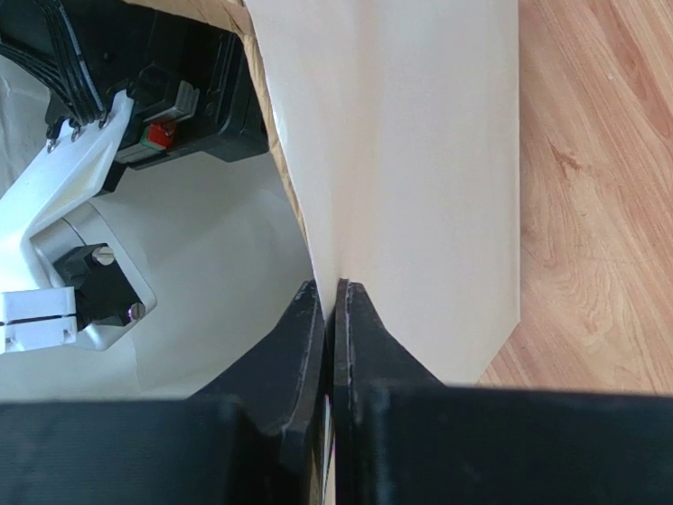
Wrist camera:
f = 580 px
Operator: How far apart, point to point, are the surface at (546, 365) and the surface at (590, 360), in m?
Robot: They're about 0.028 m apart.
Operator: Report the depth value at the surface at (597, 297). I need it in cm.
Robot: I'd say 38.7 cm.
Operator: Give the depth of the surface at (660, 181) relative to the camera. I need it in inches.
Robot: Somewhere near 14.6 in.
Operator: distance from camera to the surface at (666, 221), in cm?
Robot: 37.4 cm or so.
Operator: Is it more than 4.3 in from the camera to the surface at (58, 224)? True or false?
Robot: True
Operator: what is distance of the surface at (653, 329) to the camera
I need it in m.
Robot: Looks like 0.382 m.
